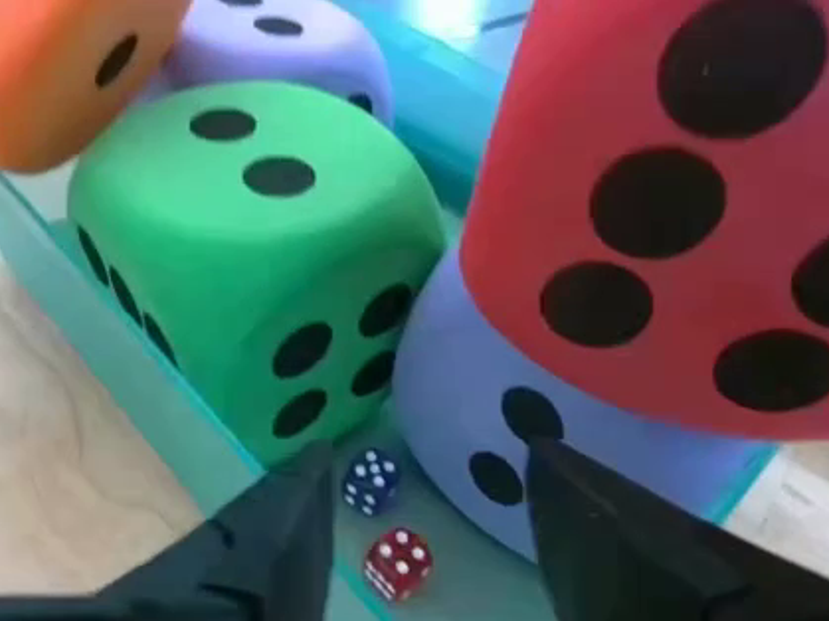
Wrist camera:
the green die at (258, 246) lateral position vs fingertips ... left 3.3 centimetres
horizontal and vertical gripper correction for the red die at (760, 194) ... right 4.1 centimetres, then up 4.6 centimetres
finger-to-light purple die at (493, 424) gap ... 4.9 centimetres
Image up/down needed from the gripper's centerline for the green die at (258, 246) ... up
